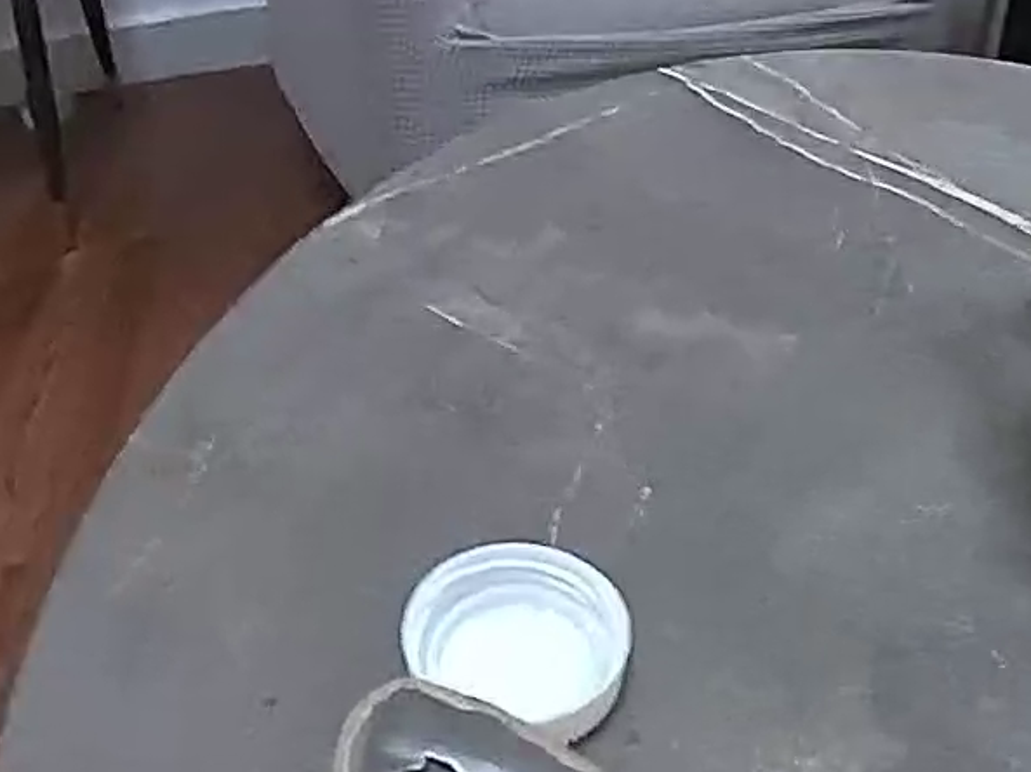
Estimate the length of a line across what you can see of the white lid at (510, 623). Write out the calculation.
Physical size ~ 3.2 cm
Edges: (422, 582), (623, 677)
Size in the image = sqrt((623 - 422)**2 + (677 - 582)**2) = 222 px
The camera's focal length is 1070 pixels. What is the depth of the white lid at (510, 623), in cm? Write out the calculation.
Depth = focal length * physical size / size in the image = 1070 * 3.2 / 222 = 15.4 cm
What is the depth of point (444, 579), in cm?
15.3
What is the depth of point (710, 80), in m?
0.284
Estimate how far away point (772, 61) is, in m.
0.296
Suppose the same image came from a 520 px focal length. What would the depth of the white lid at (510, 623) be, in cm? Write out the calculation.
Depth = focal length * physical size / size in the image = 520 * 3.2 / 222 = 7.5 cm
